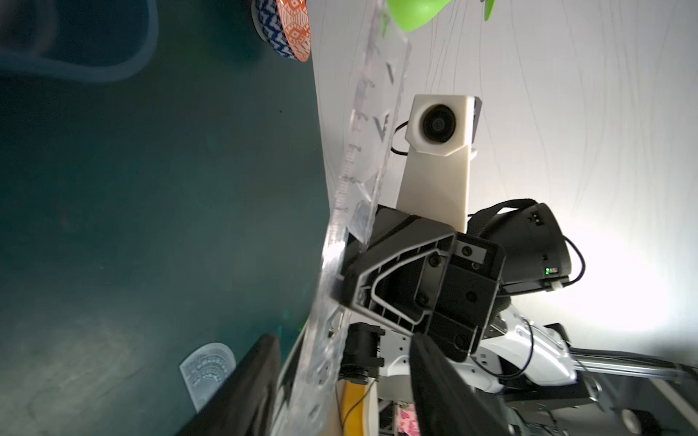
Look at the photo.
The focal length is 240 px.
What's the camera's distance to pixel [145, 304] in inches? 7.6 inches.
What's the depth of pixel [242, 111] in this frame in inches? 12.5 inches.
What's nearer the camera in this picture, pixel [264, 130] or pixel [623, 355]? Pixel [264, 130].
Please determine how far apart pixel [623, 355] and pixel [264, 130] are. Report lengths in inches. 39.6 inches.
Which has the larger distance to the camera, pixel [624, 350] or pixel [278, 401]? Pixel [624, 350].
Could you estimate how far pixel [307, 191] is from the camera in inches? 20.3 inches.
